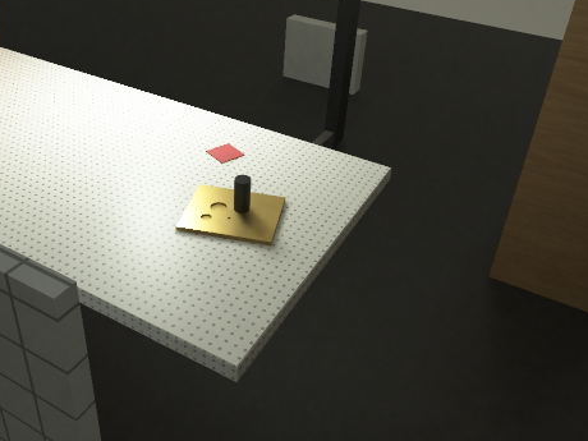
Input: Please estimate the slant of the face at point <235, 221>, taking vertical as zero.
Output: 90 deg.
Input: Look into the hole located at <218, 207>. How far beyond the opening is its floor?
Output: 0.5 centimetres.
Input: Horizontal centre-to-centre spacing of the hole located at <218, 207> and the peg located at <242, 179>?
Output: 4.1 centimetres.
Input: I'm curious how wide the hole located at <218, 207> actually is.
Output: 2.9 centimetres.
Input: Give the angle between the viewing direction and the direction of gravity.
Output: 54 deg.
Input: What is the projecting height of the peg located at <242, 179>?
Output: 6.1 centimetres.
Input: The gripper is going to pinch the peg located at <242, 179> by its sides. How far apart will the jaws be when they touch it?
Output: 2.9 centimetres.
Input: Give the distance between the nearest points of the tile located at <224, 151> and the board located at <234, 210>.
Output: 9.4 centimetres.
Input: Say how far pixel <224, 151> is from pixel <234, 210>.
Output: 21.5 centimetres.
